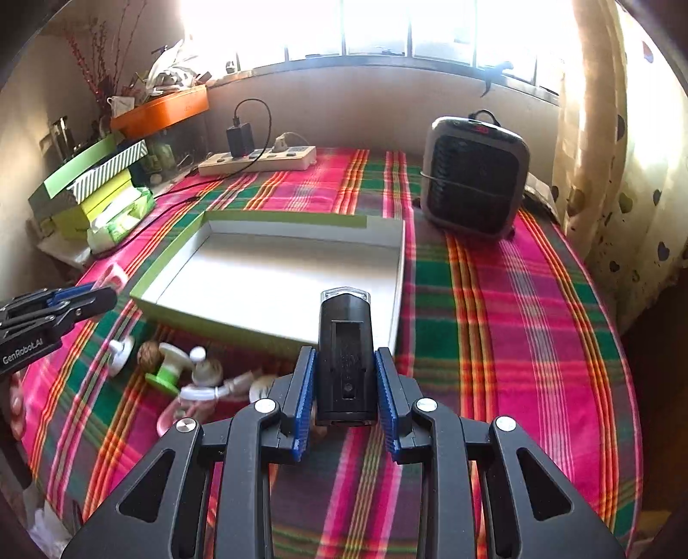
Tell me by how much the small heater at (473, 181) is farther from the camera than the walnut at (148, 354). [centimeters] Answer in JSON.
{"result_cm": 7.0}
Range to pixel (176, 304), in centimeters? Answer in JSON.
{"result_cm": 22.8}
The power strip at (287, 161) and the walnut at (148, 354): distance, in centimeters? Answer in JSON.
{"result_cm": 39.0}
Estimate the distance from the camera to the power strip at (287, 161). [centimeters] Answer in JSON.
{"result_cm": 43.1}
Which of the plaid tablecloth at (515, 344) or pixel (199, 217) is the shorter distance from the camera? Answer in JSON.
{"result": "plaid tablecloth at (515, 344)"}
Which is at less depth: pixel (228, 151) or pixel (475, 134)? Answer in JSON.
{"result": "pixel (475, 134)"}
distance camera pixel (560, 365)
[centimeters] Answer in JSON.
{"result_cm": 16.5}
Compute the depth of pixel (378, 373) in camera coordinates. [centimeters] Answer in JSON.
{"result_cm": 10.1}
